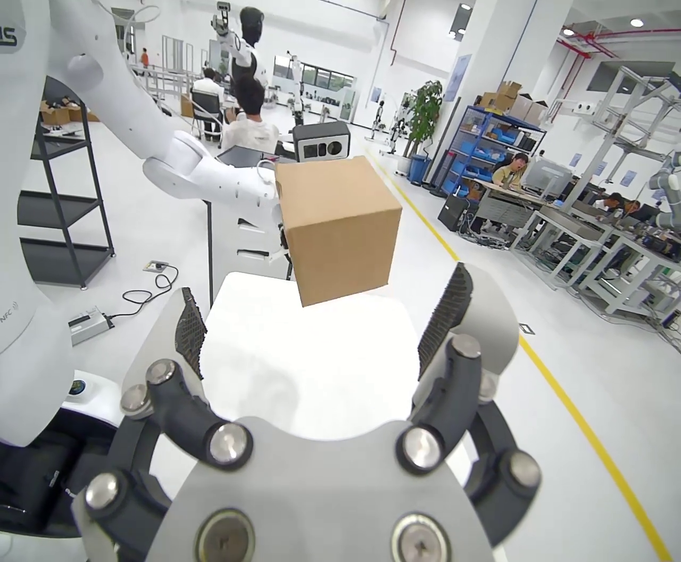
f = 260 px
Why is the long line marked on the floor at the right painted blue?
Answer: The line is yellow, not blue.
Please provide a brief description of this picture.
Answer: A robotic gripper is seen in the foreground of a bright workshop, where a white robot arm holds an object above a white surface while people work in the background.
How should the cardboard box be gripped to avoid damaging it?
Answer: Gently, on two opposite sides.
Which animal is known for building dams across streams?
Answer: The beaver is known for building dams across streams.
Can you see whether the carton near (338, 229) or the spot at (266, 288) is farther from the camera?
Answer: the spot at (266, 288)
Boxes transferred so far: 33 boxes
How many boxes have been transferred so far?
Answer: So far, 33 boxes have been transferred.
